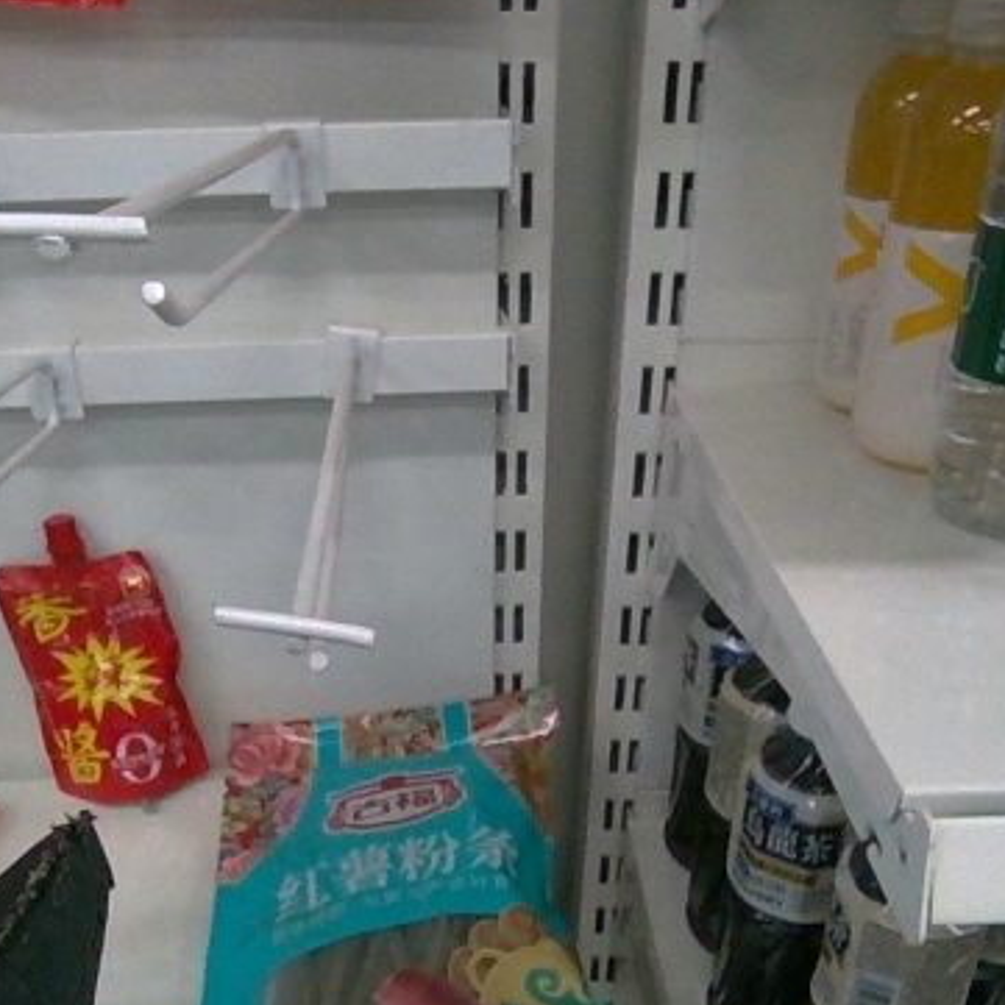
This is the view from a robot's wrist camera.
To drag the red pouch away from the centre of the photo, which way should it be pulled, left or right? Left
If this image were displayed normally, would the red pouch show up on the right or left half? Left
